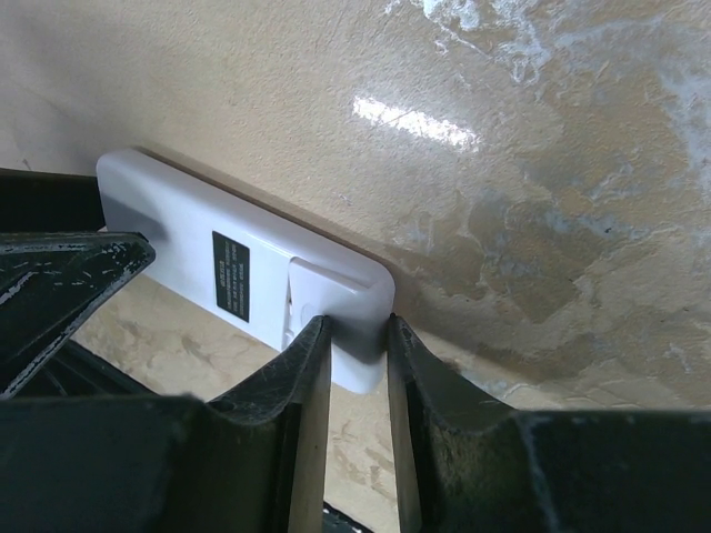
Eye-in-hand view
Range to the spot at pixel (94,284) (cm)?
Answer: 15.4 cm from the camera.
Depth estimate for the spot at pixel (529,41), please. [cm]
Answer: I'd estimate 10.0 cm.
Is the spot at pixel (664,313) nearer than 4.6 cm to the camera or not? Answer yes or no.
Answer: no
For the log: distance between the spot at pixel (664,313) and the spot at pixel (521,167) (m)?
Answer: The distance is about 0.054 m.
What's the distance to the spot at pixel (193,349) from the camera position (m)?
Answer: About 0.242 m.
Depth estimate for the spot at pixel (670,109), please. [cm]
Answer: 9.3 cm.
